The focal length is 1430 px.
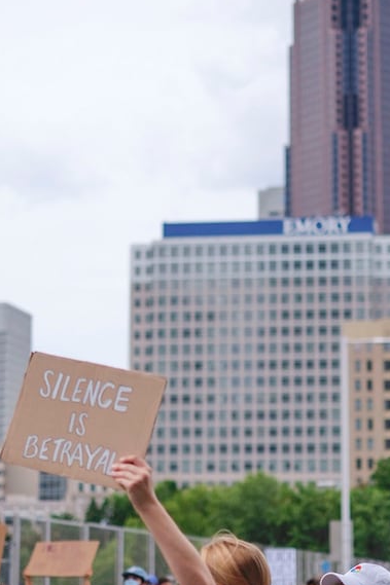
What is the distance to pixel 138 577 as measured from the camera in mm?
14437

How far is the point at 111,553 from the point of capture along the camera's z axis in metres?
28.2

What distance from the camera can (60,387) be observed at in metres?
6.25

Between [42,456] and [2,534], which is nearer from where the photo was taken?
[42,456]

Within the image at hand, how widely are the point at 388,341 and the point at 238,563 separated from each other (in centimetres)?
3900

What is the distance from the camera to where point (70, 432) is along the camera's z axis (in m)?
6.08

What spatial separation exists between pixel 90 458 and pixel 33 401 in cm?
52

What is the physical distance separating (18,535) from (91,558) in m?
6.29

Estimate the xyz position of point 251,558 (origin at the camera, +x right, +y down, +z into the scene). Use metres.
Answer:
(0.18, 0.84, 4.51)

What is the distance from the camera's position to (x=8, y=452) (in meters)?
6.07

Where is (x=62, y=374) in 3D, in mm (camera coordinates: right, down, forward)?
(-578, 360, 6268)

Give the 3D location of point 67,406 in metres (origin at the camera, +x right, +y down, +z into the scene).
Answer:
(-0.55, 0.49, 6.15)

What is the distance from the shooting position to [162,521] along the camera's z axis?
404cm

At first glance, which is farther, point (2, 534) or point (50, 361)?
point (2, 534)

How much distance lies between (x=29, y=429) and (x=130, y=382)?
2.11 ft

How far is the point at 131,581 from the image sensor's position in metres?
14.4

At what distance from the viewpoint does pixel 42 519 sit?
25.6m

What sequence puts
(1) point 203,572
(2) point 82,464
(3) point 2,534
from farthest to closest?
1. (3) point 2,534
2. (2) point 82,464
3. (1) point 203,572

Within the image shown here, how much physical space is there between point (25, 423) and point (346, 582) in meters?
1.82

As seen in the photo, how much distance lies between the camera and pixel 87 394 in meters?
6.07

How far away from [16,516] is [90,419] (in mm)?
18209

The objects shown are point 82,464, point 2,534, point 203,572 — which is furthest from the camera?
point 2,534
